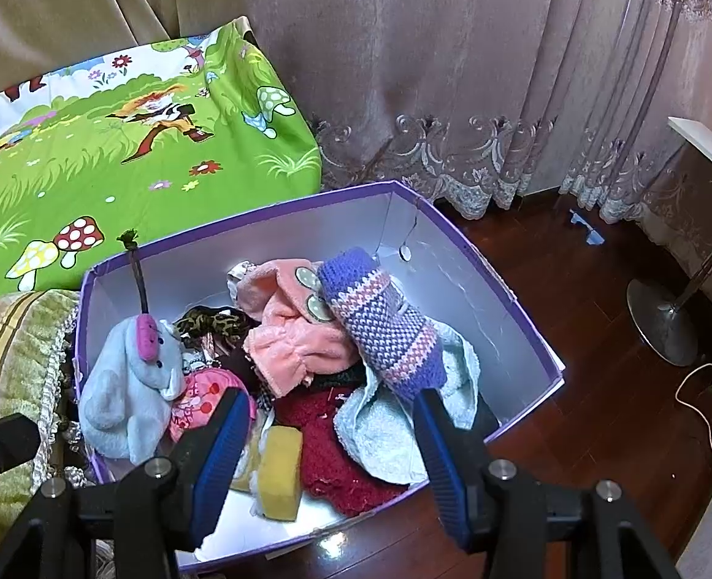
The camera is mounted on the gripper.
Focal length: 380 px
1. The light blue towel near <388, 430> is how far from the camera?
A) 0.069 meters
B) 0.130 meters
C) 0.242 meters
C)
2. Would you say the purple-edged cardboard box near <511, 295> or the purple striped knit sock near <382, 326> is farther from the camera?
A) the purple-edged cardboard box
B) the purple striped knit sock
A)
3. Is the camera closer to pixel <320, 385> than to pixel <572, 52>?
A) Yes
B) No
A)
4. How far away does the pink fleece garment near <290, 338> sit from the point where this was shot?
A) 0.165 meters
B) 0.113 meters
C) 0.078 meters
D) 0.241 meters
D)
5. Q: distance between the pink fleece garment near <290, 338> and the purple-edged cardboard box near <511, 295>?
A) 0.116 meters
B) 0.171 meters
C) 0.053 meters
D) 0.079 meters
B)
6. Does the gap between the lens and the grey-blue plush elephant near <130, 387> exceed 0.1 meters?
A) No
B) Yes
B)
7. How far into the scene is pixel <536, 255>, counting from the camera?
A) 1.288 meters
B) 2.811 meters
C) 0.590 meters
A)
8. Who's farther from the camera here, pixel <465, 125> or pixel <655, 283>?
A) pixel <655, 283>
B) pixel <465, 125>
A)
